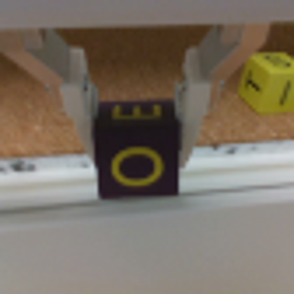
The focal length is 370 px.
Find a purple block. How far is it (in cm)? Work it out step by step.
Location: (138, 145)
Opposite edges: (136, 103), (136, 194)
Size in the image = 194 - 103 = 91 px
Actual size ≈ 4.2 cm
Depth = focal length × actual size / size in the image = 370 × 4.2 / 91 = 17.1 cm
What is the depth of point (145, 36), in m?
0.40
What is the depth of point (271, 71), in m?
0.26
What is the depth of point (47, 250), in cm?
17.8
